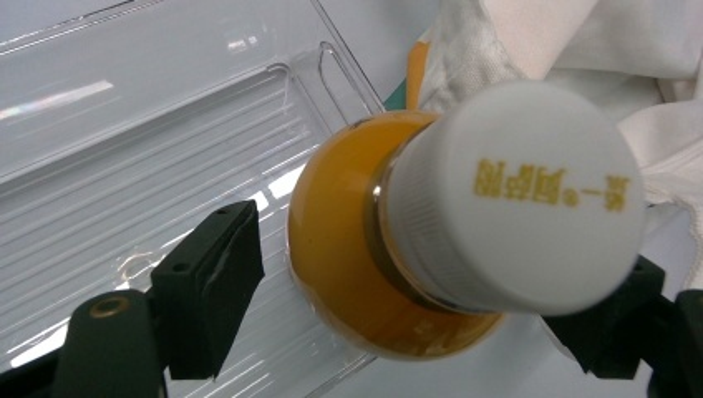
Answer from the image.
For the log: distance between the spot at pixel (334, 88) and the white cap at (519, 194)?
Options: 1 inch | 2 inches | 7 inches | 4 inches
Answer: 7 inches
camera to the white cap at (519, 194) distance pls
Options: 2 inches | 1 inch
Answer: 2 inches
What is the true 3D distance from the spot at pixel (118, 203) to the spot at pixel (315, 324)?
Options: 5 inches | 10 inches | 1 inch | 3 inches
Answer: 5 inches
What is the true 3D distance from the spot at pixel (199, 289) to the spot at pixel (652, 342)?
Options: 3 inches | 2 inches
Answer: 3 inches
please estimate depth for the spot at pixel (198, 87)
Options: 12 inches | 6 inches | 8 inches
Answer: 8 inches
How far away does the spot at pixel (652, 342) sit from the point where this was shot?
Options: 4 inches | 1 inch | 2 inches | 3 inches
Answer: 3 inches
